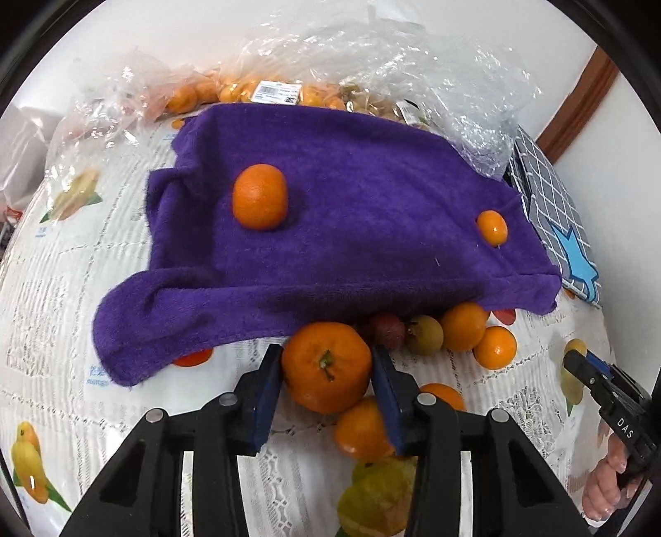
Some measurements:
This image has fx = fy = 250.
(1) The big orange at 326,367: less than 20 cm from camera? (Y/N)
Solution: Y
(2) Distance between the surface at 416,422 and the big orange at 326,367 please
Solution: 4.3 cm
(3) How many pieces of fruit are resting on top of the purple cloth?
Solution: Two
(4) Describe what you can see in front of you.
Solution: A purple cloth is spread on a white, textured table covering printed with fruit, with orange citrus fruits on and around it. Clear plastic bags, some with more orange fruit inside, lie along the back. Black gripper jaws are around an orange fruit at the front, and a hand is holding another black device at the right edge.
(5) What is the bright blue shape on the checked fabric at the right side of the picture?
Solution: A star
